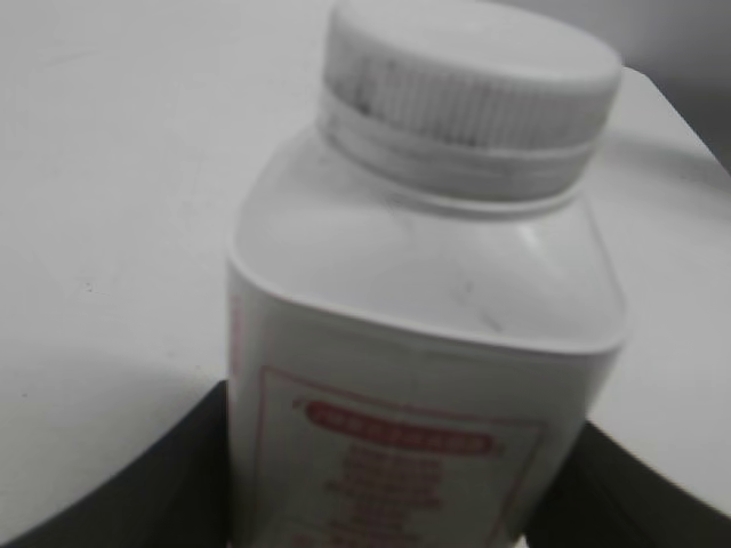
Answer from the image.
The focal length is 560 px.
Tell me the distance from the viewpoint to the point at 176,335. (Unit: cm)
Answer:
Approximately 17.9 cm
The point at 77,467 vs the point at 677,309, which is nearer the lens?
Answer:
The point at 77,467
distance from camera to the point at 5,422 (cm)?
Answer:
Approximately 14.5 cm
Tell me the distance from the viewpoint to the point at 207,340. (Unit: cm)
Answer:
Approximately 17.9 cm
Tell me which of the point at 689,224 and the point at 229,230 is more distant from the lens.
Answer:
The point at 689,224
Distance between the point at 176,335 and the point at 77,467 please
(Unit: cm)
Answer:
Approximately 4.9 cm
